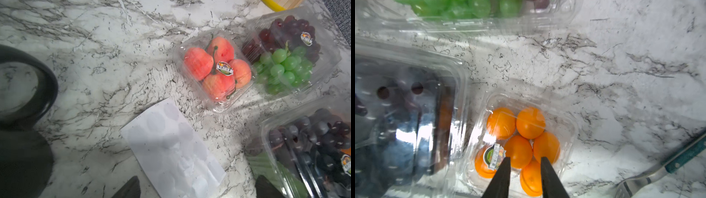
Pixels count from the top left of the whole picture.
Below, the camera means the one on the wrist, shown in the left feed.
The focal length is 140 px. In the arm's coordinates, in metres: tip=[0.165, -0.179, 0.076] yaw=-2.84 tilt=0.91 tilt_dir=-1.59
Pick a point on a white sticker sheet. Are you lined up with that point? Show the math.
White sticker sheet: at (172, 155)
Where the gripper would land if it went straight down: (172, 174)
Error right in the image ≈ -0.002 m
Error up in the image ≈ 0.018 m
Image right, in the arm's axes = (cos(yaw), sin(yaw)) = (cos(-2.84), sin(-2.84)) = (-0.955, -0.297)
Image up, in the arm's axes = (-sin(yaw), cos(yaw)) = (0.297, -0.955)
Move = error right × image right + error up × image up = -0.002 × (-0.955, -0.297) + 0.018 × (0.297, -0.955) = (0.007, -0.017) m
New position = tip + move = (0.165, -0.179) + (0.007, -0.017) = (0.172, -0.196) m
Length of the move = √(0.007² + (-0.017)²) = 0.018 m
Lined up (within 0.02 m)? 0.018 < 0.02, so yes
